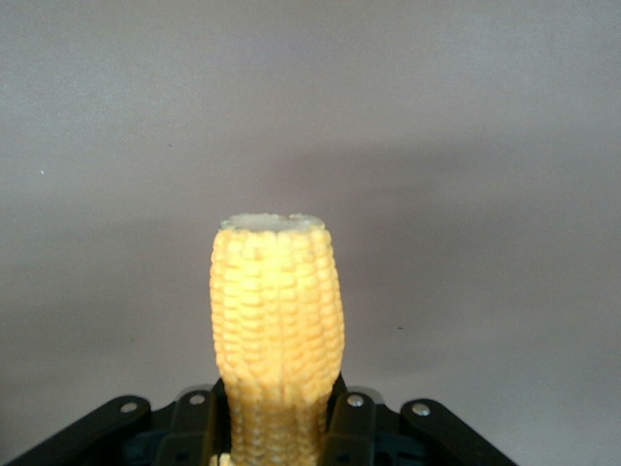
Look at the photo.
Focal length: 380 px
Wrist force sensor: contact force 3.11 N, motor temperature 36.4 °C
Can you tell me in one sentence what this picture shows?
A black gripper is holding a yellow piece of corn on the cob in front of a plain grey surface.

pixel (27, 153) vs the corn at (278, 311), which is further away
Pixel (27, 153) lies farther out.

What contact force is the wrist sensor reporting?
3.11 N

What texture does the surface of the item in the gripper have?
Bumpy, in neat rows

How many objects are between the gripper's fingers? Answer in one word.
One

